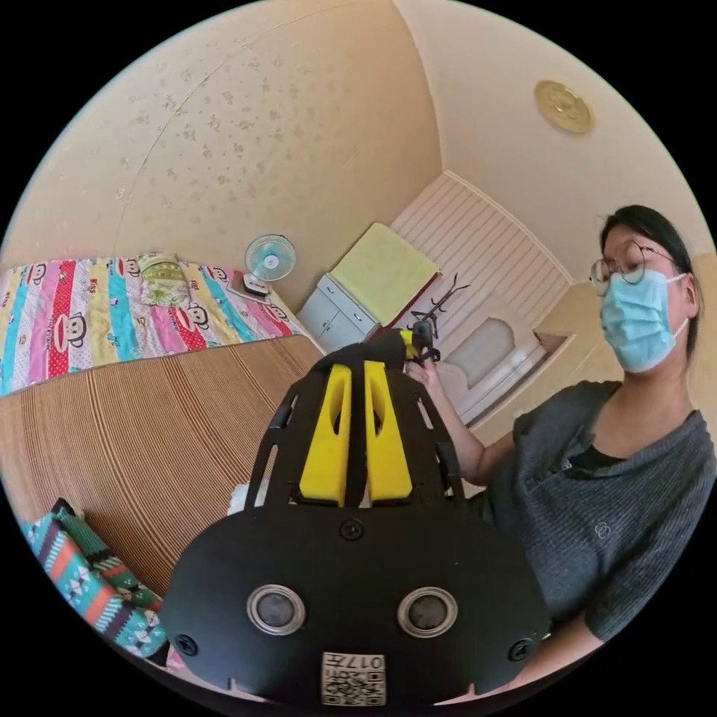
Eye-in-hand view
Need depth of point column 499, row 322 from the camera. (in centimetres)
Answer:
~185.6 centimetres
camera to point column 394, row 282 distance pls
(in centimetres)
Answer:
~195.7 centimetres
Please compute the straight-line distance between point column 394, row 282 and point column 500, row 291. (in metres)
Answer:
~1.091 metres
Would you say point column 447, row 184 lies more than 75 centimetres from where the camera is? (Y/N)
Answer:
Y
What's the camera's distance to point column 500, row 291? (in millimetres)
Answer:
~1772 millimetres
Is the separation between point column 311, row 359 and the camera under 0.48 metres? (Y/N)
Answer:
N
